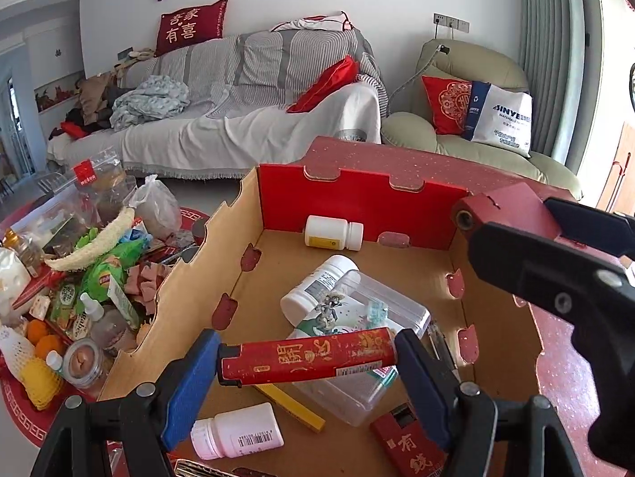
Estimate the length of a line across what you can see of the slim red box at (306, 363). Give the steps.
Physical size ≈ 1.8 cm
Opposite edges: (304, 337), (308, 380)
Apparent size = √((308 − 304)² + (380 − 337)²) = 43 px
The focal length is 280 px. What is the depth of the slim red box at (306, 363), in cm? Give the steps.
Depth = focal length × physical size ÷ apparent size = 280 × 1.8 ÷ 43 = 11.7 cm
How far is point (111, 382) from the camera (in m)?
0.109
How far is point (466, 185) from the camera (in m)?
0.470
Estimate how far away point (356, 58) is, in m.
1.303
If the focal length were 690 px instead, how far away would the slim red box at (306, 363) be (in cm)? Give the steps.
Depth = focal length × physical size ÷ apparent size = 690 × 1.8 ÷ 43 = 28.9 cm
